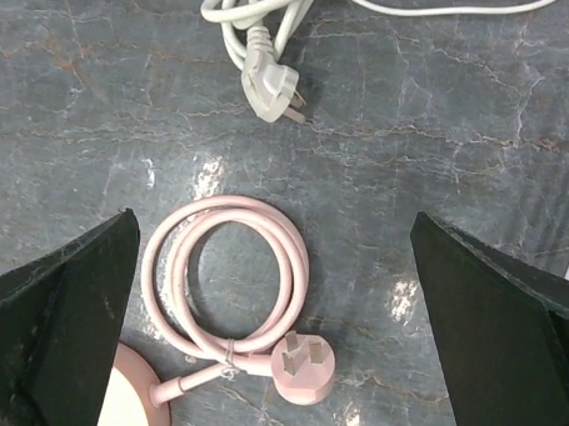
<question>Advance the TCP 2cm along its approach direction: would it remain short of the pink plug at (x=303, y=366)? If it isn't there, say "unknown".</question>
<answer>Nope.</answer>
